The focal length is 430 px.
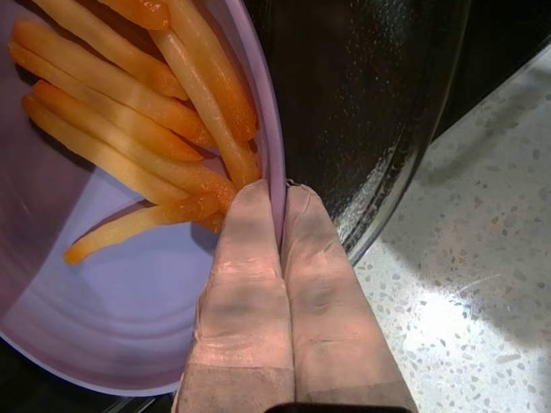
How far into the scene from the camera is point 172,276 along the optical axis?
0.174m

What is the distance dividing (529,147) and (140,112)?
0.453 feet

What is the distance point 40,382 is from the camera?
0.241 m

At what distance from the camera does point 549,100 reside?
0.512 ft

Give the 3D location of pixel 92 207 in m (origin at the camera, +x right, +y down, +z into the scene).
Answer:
(-0.083, 0.001, 0.188)

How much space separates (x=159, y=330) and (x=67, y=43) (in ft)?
0.388

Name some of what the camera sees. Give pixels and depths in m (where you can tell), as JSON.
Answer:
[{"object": "fries", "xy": [138, 111], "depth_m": 0.151}, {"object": "glass turntable", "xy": [393, 159]}]

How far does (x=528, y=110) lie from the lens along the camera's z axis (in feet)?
0.524

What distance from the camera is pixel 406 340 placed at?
200mm

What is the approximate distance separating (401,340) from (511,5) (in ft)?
0.453

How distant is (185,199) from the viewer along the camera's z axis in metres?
0.152

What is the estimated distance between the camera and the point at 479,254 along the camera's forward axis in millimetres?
177

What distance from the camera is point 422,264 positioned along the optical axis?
187mm

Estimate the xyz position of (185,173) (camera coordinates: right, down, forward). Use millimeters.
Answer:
(-32, -11, 148)

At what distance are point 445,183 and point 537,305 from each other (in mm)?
57
